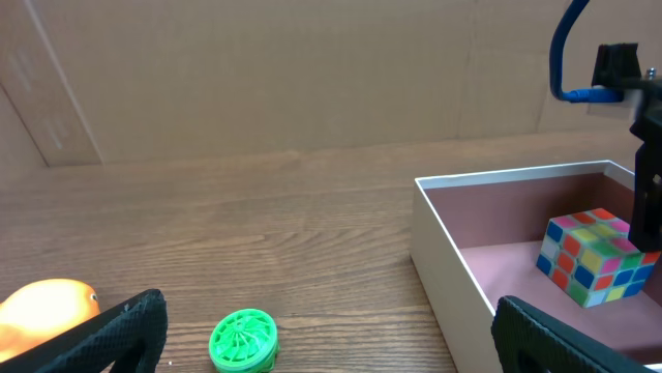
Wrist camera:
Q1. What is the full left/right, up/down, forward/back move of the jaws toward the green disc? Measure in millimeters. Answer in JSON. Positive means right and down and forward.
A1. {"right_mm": -65, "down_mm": 137, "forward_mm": 106}

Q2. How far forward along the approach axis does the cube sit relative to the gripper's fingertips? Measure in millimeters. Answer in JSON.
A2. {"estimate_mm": 140}

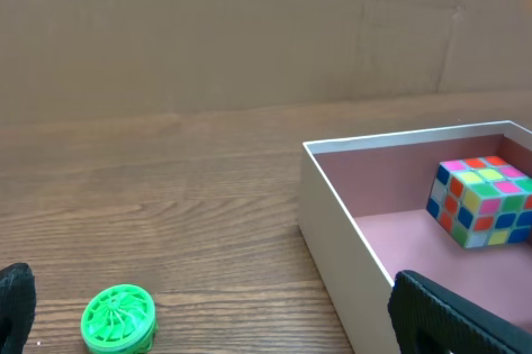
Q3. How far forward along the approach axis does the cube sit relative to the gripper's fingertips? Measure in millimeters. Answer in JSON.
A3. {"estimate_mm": 170}

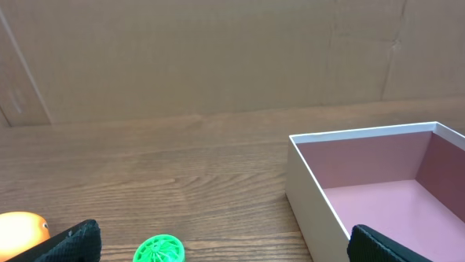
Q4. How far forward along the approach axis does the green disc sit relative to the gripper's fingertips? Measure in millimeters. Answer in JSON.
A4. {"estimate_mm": 106}

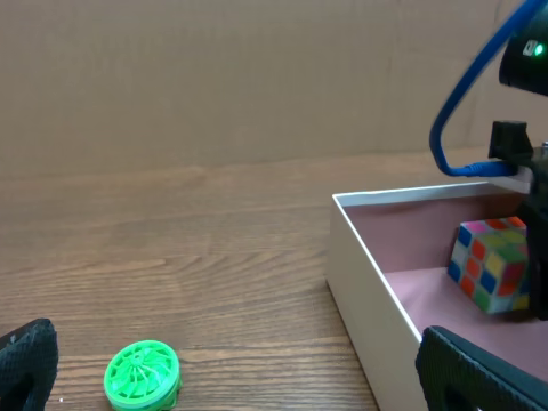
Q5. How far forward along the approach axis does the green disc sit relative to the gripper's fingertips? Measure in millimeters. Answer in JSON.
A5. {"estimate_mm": 105}

